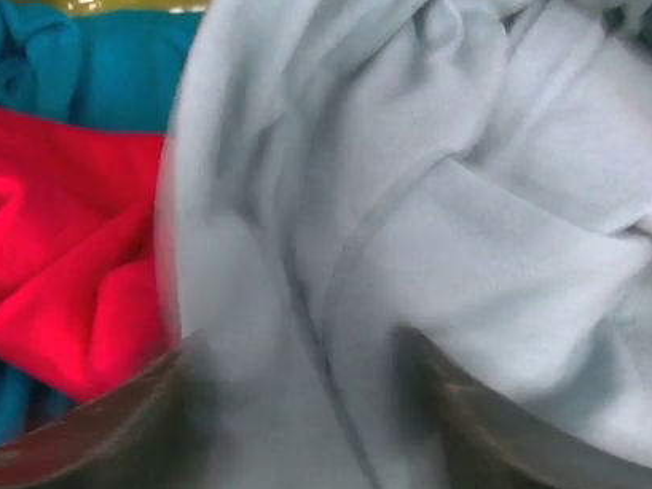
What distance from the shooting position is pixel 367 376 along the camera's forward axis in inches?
5.95

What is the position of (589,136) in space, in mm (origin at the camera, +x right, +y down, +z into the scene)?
(69, -28, 164)

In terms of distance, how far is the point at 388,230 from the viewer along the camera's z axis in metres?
0.152

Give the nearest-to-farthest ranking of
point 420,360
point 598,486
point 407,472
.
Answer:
point 598,486 → point 420,360 → point 407,472

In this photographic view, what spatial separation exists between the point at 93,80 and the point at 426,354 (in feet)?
0.534

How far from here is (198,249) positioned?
0.138 meters

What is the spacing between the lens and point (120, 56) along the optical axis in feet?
0.743

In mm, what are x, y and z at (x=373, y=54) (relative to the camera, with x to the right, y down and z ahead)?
(12, -49, 161)

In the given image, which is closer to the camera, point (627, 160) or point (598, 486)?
point (598, 486)

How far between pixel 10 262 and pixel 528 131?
132 mm

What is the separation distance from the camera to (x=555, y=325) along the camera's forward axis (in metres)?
0.157

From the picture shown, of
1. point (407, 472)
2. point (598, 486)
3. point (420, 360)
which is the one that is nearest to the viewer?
point (598, 486)

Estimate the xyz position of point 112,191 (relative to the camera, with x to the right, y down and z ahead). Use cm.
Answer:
(-5.8, -1.4, 17.0)

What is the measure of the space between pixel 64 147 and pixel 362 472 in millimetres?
123

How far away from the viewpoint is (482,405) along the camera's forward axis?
97mm

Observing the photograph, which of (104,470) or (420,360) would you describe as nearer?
(104,470)

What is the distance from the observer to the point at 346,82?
0.162 metres

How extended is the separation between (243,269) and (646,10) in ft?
0.479

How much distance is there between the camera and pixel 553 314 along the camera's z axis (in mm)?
156

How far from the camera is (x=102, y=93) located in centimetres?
22.2

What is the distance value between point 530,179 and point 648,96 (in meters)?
0.044
